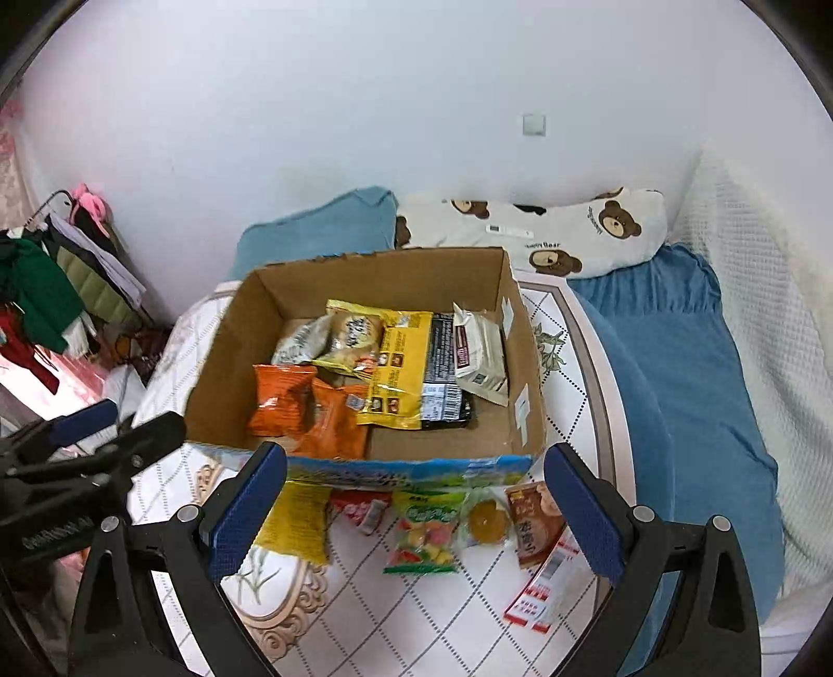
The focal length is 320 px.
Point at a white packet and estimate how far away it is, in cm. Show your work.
Pixel: (479, 354)
Edge pixels: (455, 356), (504, 354)
Size in the image = √((504 − 455)² + (356 − 354)²) = 49 px
True size ≈ 5.4 cm
Depth = focal length × true size / size in the image = 320 × 5.4 / 49 = 35.3 cm
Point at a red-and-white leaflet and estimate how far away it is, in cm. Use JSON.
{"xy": [542, 589], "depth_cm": 23.5}
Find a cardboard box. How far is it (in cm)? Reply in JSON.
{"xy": [219, 360], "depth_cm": 32.2}
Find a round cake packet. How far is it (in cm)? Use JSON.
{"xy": [487, 521], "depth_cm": 27.8}
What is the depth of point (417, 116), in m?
0.855
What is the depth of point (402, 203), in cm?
109.8
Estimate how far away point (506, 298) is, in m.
0.353
